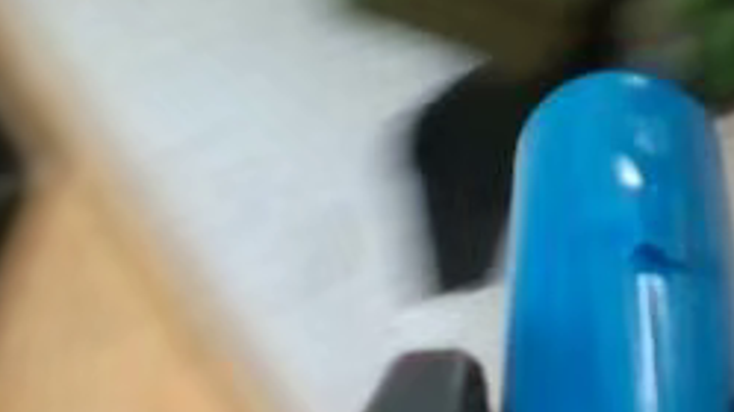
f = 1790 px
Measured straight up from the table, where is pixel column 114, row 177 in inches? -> Its height is 0.0 inches.
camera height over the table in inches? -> It's 10.2 inches up.
